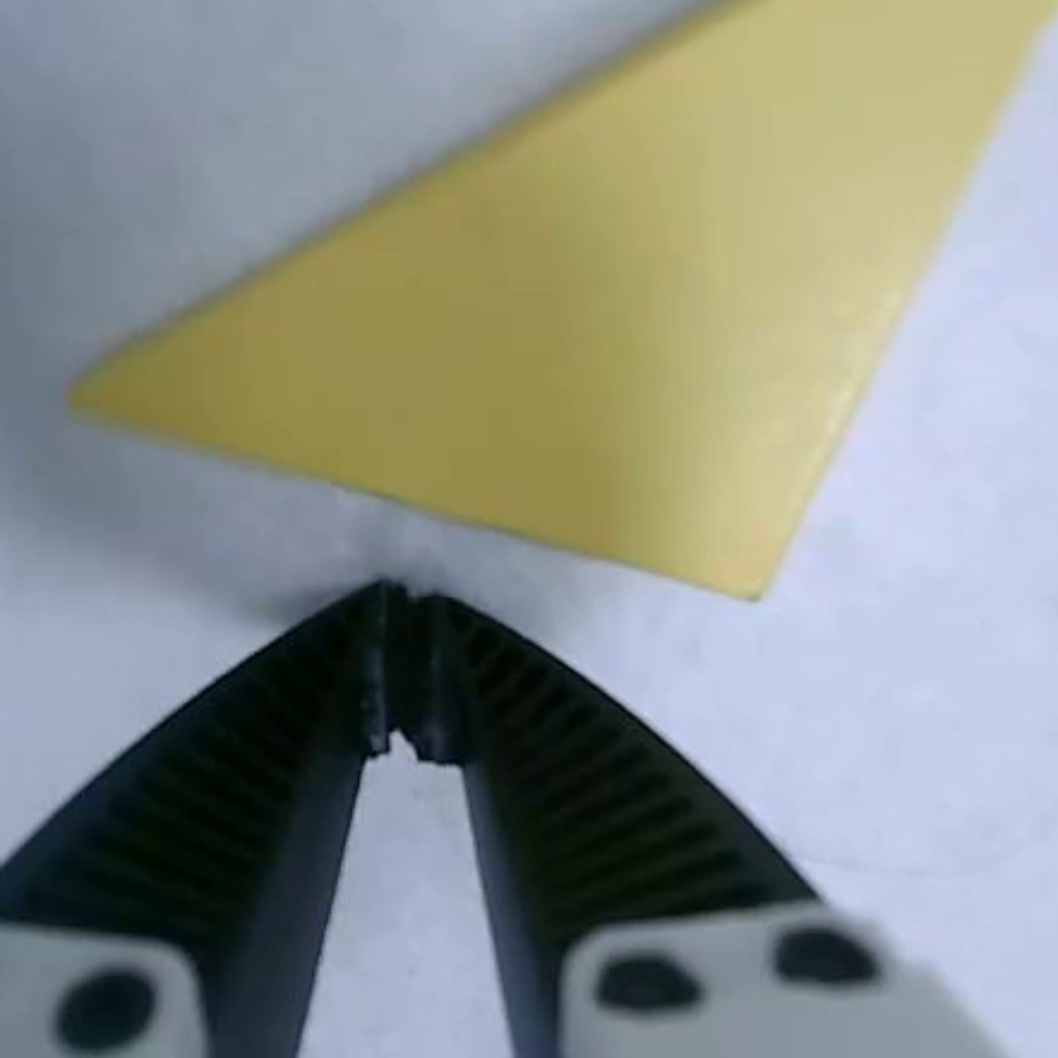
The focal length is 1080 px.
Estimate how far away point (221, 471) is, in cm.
12.6
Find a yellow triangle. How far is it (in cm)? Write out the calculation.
Position in the image: (598, 339)
Edge pixels: (552, 104), (794, 522)
Apparent size = √((794 − 552)² + (522 − 104)²) = 483 px
Physical size ≈ 5.0 cm
Distance = focal length × physical size ÷ apparent size = 1080 × 5.0 ÷ 483 = 11.2 cm
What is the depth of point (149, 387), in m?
0.119
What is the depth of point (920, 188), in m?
0.101
